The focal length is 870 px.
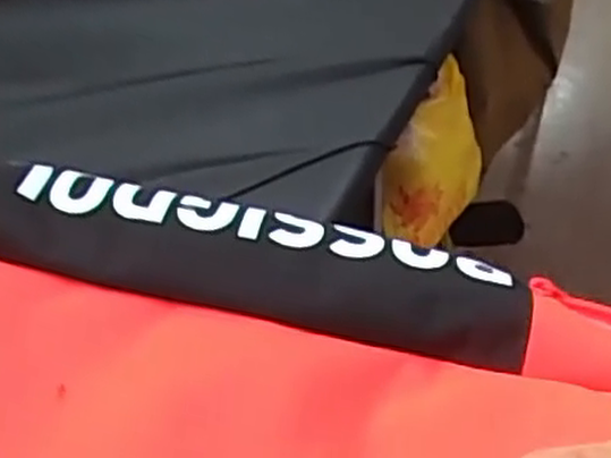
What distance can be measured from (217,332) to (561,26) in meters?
0.98

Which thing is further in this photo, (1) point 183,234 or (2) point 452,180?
(2) point 452,180

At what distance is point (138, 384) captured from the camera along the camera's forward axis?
34.2 centimetres

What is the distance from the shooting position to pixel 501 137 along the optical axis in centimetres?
128.2

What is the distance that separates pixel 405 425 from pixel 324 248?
3.56 inches

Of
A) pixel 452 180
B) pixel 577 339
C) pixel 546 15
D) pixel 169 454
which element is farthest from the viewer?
pixel 546 15

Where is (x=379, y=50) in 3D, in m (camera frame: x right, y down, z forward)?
(0.077, -0.187, 0.921)

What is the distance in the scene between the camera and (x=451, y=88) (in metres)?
0.81

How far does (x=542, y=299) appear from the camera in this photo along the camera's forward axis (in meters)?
0.38

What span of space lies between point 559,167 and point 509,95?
0.46 meters

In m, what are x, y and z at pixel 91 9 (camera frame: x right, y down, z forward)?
(-0.148, -0.151, 0.612)

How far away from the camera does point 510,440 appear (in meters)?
0.33

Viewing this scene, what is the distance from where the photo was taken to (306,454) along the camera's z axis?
32.6 cm

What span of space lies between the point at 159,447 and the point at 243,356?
2.14 inches

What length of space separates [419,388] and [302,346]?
0.05m

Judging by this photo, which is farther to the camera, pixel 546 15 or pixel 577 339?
pixel 546 15

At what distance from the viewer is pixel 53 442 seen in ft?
1.04

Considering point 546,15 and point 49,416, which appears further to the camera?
point 546,15

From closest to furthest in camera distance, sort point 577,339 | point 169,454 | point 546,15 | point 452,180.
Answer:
point 169,454
point 577,339
point 452,180
point 546,15

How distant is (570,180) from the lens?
1580 mm

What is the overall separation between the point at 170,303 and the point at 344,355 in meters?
0.08

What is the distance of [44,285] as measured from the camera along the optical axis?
14.83 inches

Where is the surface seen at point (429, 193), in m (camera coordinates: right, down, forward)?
(0.116, -0.033, 0.821)
